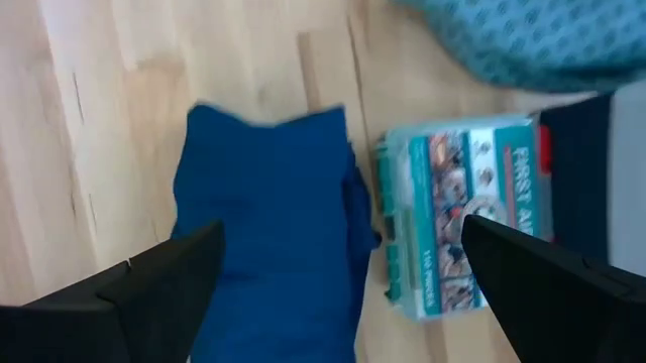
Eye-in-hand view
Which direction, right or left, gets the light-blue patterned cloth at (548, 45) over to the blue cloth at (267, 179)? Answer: Left
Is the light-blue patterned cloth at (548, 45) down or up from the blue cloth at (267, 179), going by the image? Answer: Up
